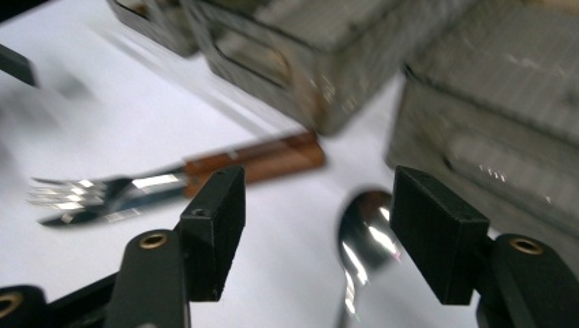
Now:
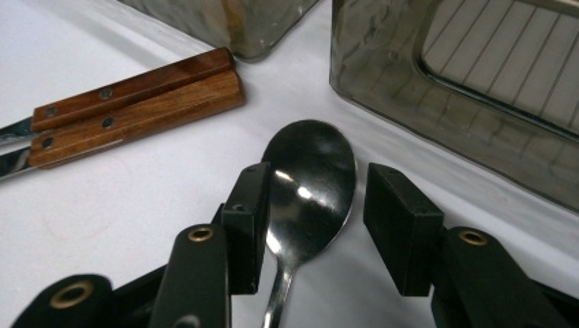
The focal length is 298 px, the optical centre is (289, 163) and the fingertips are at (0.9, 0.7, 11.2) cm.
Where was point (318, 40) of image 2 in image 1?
[375, 125]
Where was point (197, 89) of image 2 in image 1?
[293, 155]
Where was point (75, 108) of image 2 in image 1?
[214, 163]
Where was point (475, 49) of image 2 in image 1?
[481, 149]
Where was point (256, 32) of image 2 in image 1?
[334, 119]
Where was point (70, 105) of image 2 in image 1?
[210, 161]
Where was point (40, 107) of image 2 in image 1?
[190, 160]
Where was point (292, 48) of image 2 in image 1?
[356, 129]
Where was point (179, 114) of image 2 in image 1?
[281, 170]
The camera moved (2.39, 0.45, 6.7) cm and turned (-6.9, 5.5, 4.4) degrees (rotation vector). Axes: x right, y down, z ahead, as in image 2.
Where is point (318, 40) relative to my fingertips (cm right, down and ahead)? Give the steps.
In image 1: (375, 125)
Lens distortion: small
Without the rotation = (375, 125) rotated by (6.9, -5.5, -4.4) degrees = (342, 84)
Parallax in y = 84 - 40 = 44 px
Pixels from centre = 84 - 163 = -79 px
Depth = (focal length × move down - pixels from centre × move ahead) / parallax = (298 × 0.45 - (-79) × 6.7) / 44 = (134.1 - (-529.3)) / 44 = 663.4 / 44 = 15.1 cm
Right of the camera = (x - centre x) × depth / focal length = (318 - 289) × 15.1 / 298 = 1.5 cm
Down from the camera = (y - centre y) × depth / focal length = (40 - 163) × 15.1 / 298 = -6.2 cm
From the fingertips = (right, down, depth) - fingertips = (1.5, -6.2, 15.1) - (0.9, 0.7, 11.2) = (0.6, -6.9, 3.9) cm
Between the fingers? no
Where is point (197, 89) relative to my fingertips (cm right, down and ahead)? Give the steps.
In image 1: (293, 155)
Lens distortion: small
Without the rotation = (293, 155) rotated by (6.9, -5.5, -4.4) degrees = (262, 120)
Parallax in x = 262 - 197 = 65 px
Pixels from centre = 262 - 289 = -27 px
Depth = (focal length × move right - pixels from centre × move ahead) / parallax = (298 × 2.39 - (-27) × 6.7) / 65 = (712.22 - (-180.9)) / 65 = 893.12 / 65 = 13.7 cm
Right of the camera = (x - centre x) × depth / focal length = (197 - 289) × 13.7 / 298 = -4.2 cm
Down from the camera = (y - centre y) × depth / focal length = (89 - 163) × 13.7 / 298 = -3.4 cm
From the fingertips = (right, down, depth) - fingertips = (-4.2, -3.4, 13.7) - (0.9, 0.7, 11.2) = (-5.1, -4.1, 2.5) cm
Between the fingers? no
